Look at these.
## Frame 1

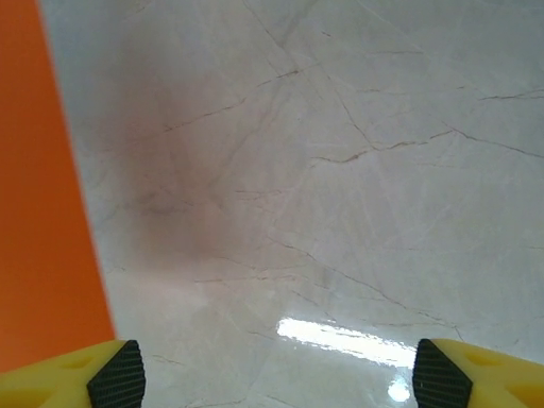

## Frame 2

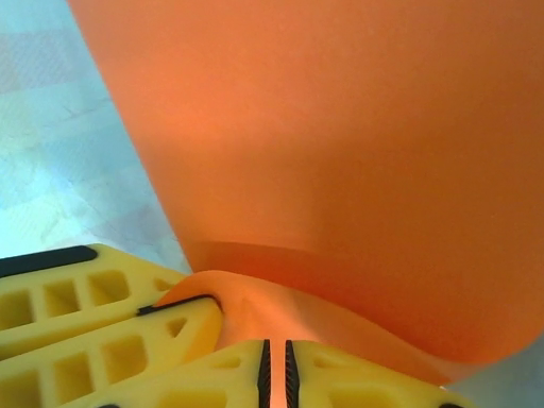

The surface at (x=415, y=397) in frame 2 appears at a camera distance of 2.5 in.
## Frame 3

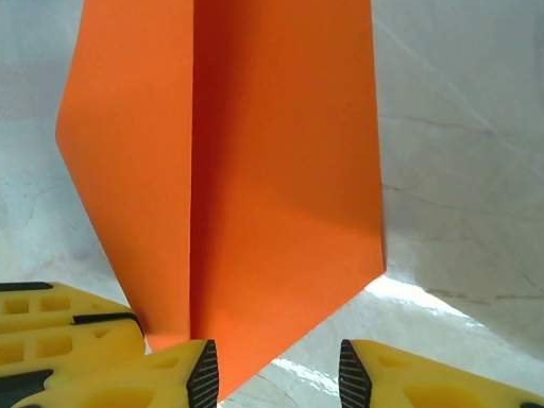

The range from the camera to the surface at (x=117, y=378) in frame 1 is 3.3 in.
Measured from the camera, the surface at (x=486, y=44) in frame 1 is 6.5 in away.
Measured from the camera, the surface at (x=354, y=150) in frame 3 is 4.0 in away.
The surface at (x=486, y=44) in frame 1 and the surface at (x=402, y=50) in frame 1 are 1.3 in apart.
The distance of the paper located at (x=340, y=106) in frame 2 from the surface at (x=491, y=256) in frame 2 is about 1.4 in.
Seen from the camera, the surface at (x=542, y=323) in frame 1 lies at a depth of 6.6 in.
